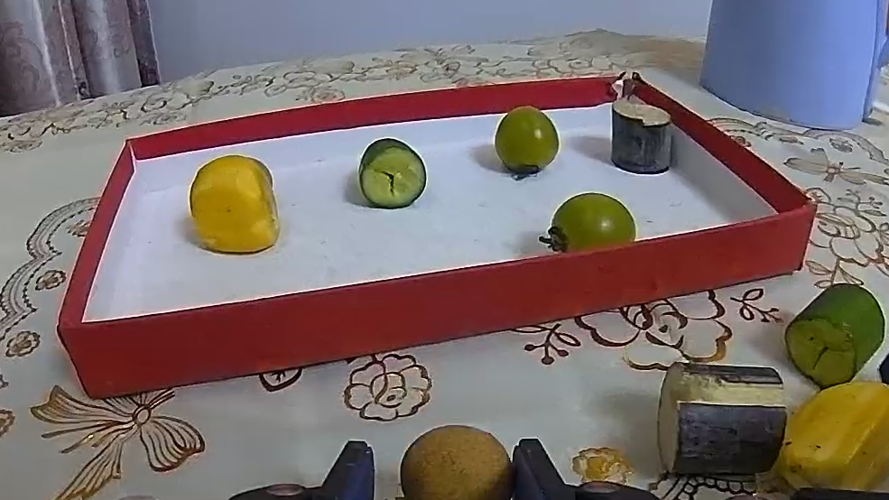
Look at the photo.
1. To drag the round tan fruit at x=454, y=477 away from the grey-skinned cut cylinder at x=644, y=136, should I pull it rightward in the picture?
no
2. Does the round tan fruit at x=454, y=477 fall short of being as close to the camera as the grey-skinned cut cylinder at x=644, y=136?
no
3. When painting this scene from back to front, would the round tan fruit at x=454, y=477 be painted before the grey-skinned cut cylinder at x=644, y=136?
no
